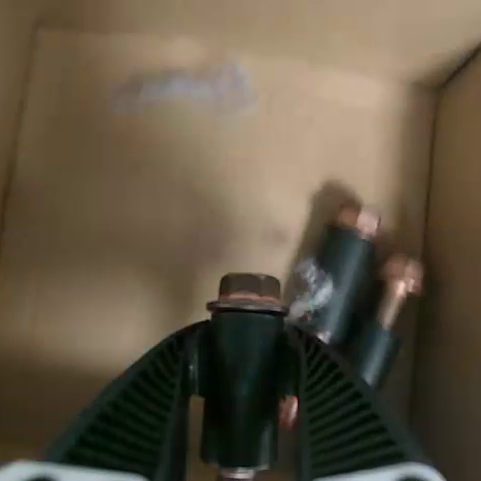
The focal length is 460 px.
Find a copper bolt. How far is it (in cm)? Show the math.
Pixel: (401, 272)
Edge pixels: (397, 317), (405, 256)
Size in the image = √((405 - 397)² + (317 - 256)²) = 62 px
Real size ≈ 2.0 cm
Distance = focal length × real size / size in the image = 460 × 2.0 / 62 = 14.8 cm
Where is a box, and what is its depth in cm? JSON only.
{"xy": [92, 216], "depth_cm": 15.9}
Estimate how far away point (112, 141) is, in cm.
16.2
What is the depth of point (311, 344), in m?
0.12
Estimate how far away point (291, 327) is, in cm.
12.4
